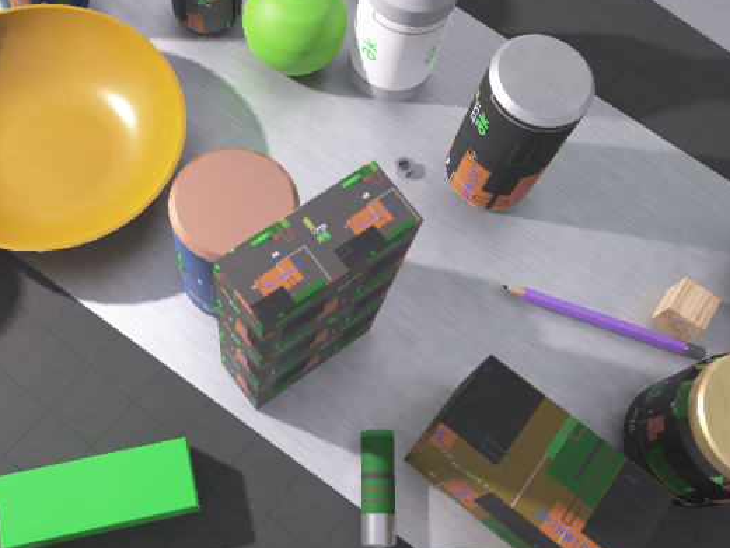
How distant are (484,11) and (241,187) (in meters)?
0.31

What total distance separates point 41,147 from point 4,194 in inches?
1.66

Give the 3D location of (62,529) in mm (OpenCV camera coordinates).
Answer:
(-173, 146, 457)

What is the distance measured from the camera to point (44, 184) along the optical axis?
1.828 feet

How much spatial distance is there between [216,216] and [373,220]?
10.8 cm

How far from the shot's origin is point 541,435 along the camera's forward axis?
18.45 inches

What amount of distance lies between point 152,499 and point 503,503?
0.20 m

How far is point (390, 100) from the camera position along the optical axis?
62.4 centimetres

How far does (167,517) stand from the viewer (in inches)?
19.43

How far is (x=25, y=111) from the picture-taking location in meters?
0.57

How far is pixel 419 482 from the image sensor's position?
524 mm

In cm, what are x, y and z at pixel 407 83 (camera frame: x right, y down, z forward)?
(3.1, -14.0, 60.6)

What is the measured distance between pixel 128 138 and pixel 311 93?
140mm

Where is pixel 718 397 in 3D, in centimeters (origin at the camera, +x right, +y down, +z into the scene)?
(19.9, 7.0, 46.8)

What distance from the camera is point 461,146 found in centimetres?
56.5

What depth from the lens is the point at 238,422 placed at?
0.52 m

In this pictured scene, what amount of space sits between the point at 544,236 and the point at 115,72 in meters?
0.33

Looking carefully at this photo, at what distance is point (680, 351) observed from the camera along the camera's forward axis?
57.6 centimetres
